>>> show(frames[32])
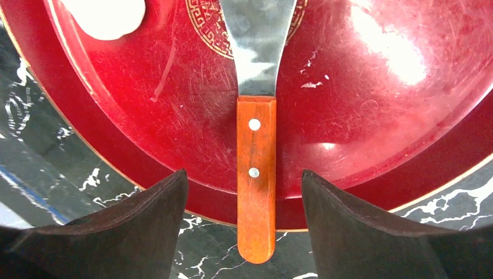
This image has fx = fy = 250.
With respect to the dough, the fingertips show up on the right side of the frame.
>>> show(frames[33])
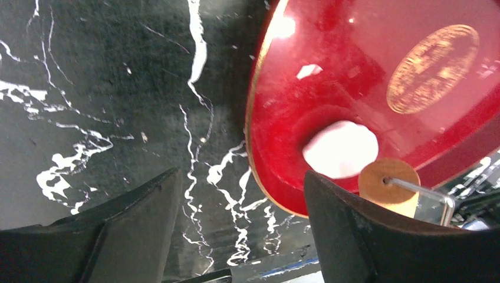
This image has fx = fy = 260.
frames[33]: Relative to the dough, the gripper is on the left.
